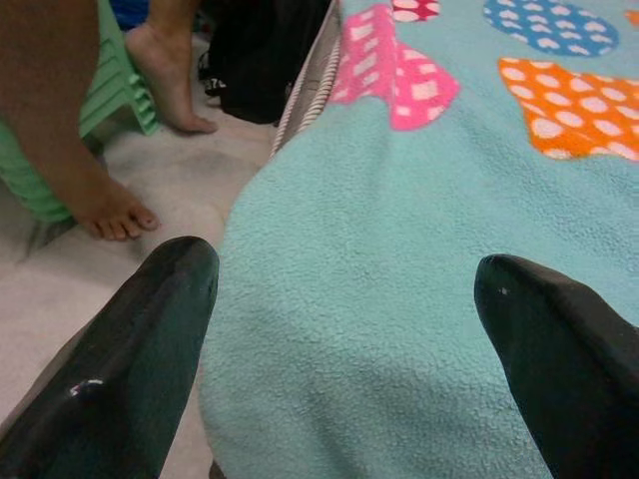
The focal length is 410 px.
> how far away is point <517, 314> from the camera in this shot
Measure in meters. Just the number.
0.084
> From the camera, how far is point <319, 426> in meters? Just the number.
0.163
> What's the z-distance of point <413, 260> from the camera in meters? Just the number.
0.185
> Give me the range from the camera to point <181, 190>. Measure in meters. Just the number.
0.808
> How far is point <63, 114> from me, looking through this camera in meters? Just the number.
0.489
